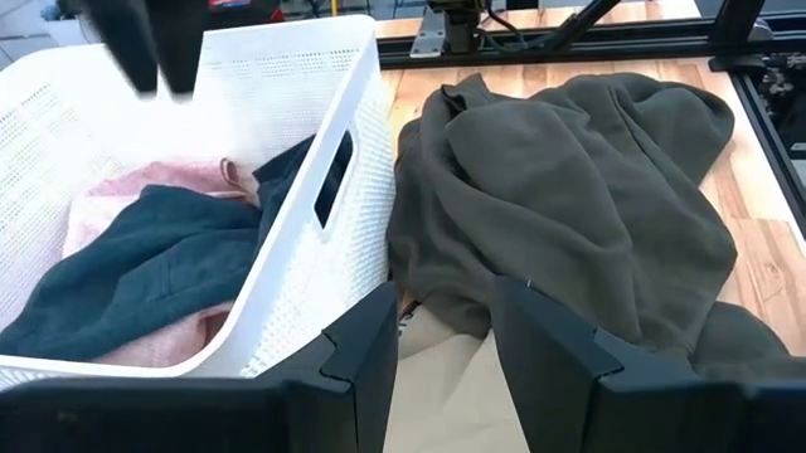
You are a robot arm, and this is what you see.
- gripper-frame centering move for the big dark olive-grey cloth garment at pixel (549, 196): 101 millimetres to the right, then 28 millimetres down
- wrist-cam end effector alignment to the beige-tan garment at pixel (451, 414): 18 millimetres to the right, then 141 millimetres down
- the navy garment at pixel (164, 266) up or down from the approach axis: down
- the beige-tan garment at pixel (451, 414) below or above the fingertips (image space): below
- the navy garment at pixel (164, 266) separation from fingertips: 280 millimetres
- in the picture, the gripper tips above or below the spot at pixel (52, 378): above
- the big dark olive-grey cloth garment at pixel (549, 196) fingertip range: 237 millimetres
